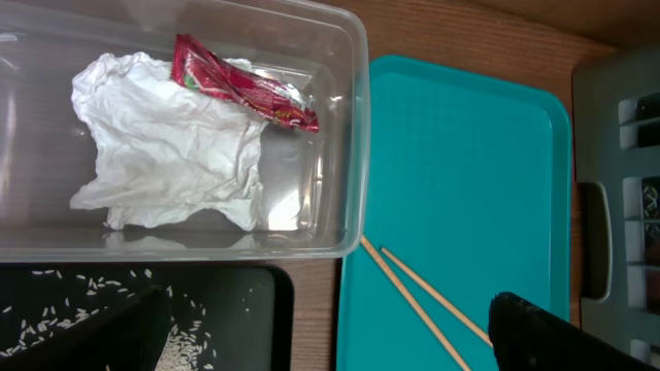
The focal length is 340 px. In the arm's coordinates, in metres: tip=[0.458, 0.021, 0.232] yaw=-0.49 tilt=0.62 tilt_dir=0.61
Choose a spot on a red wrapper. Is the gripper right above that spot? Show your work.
Red wrapper: at (202, 72)
Where the gripper would land: (259, 248)
Error right in the image ~ -0.049 m
Error up in the image ~ 0.146 m
Image right, in the arm's axes = (cos(yaw), sin(yaw)) = (cos(-0.49), sin(-0.49)) = (0.882, -0.471)
Image up, in the arm's axes = (-sin(yaw), cos(yaw)) = (0.471, 0.882)
Move = error right * image right + error up * image up = -0.049 * (0.882, -0.471) + 0.146 * (0.471, 0.882) = (0.026, 0.152) m
New position = tip + move = (0.458, 0.021) + (0.026, 0.152) = (0.484, 0.173) m
Distance to move = sqrt(0.026**2 + 0.152**2) = 0.154 m
Lined up (within 0.02 m)? 0.154 >= 0.02, so no
